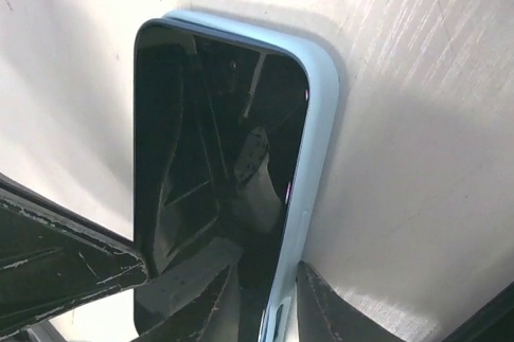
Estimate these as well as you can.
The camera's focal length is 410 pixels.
<question>In 3D, how far are the fingertips from the phone @ [236, 96]?</question>
<answer>The phone @ [236, 96] is located 2.4 inches from the end effector's fingertips.</answer>
<question>Determine whether the light blue case @ [312, 58] is within 7 inches of the end-effector fingertips. Answer yes or no.</question>
<answer>Yes</answer>
